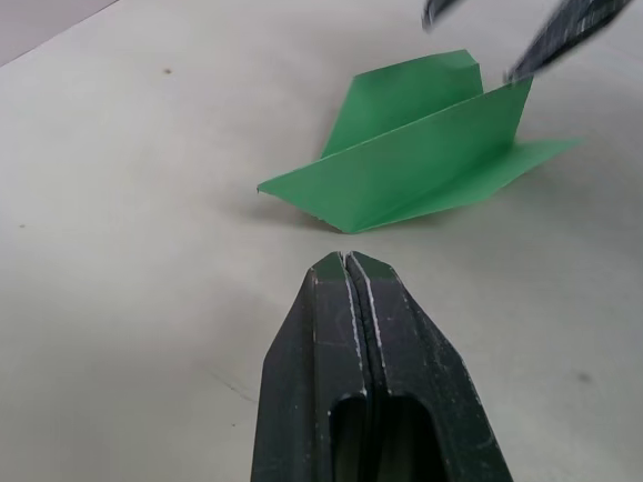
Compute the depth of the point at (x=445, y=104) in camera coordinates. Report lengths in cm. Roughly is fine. 21
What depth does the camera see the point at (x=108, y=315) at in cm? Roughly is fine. 15
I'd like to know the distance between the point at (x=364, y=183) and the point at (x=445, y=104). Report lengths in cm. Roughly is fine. 7
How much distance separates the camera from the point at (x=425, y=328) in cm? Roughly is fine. 7
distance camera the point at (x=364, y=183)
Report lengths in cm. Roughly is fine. 17
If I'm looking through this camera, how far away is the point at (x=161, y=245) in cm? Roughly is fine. 17
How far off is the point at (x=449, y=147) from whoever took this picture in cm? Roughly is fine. 18
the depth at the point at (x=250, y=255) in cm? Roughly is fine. 17
